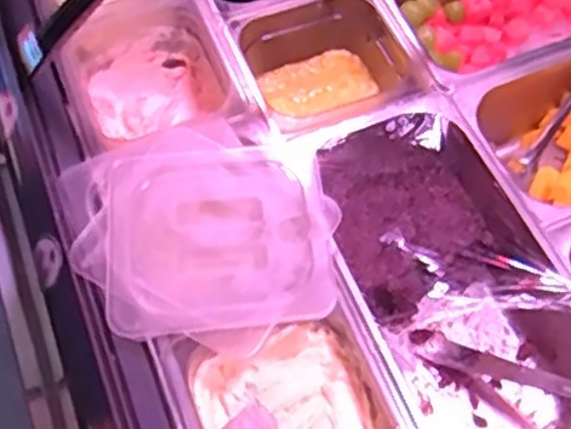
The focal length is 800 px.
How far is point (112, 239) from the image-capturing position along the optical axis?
64.8 cm

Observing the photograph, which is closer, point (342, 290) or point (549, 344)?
point (342, 290)

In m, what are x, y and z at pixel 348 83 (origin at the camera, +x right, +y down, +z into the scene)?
(0.070, -0.146, 0.876)

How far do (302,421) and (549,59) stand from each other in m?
0.41

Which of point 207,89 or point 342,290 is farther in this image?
point 207,89

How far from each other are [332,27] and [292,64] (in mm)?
63

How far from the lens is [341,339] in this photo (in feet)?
2.21

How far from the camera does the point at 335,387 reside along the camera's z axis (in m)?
0.66

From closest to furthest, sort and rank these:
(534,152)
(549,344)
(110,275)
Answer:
(110,275)
(549,344)
(534,152)

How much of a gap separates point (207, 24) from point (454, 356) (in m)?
0.41

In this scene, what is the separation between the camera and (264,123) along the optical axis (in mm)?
760

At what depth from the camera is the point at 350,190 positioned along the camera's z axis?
755 mm

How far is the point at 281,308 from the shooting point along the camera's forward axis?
2.058ft

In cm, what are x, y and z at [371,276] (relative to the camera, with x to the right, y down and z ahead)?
(7.7, 5.6, 71.7)

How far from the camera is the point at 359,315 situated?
0.64 meters

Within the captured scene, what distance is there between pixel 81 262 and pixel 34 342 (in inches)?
5.89

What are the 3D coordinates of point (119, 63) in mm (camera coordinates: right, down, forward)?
(-178, -162, 853)

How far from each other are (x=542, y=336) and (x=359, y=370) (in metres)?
0.18

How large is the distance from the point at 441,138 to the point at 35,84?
0.38 metres

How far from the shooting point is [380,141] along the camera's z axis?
0.74 meters

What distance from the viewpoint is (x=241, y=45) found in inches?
32.78

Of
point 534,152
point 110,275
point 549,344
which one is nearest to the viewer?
point 110,275

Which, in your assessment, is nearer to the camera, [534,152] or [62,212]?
[62,212]
